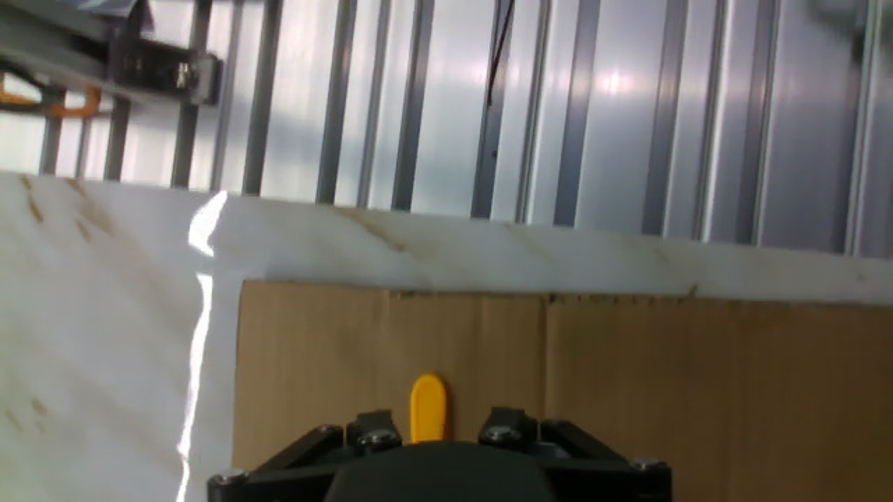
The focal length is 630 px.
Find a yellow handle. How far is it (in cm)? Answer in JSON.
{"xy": [429, 391], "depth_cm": 29.1}
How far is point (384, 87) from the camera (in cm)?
31.7
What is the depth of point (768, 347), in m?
0.273
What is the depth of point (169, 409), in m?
0.324
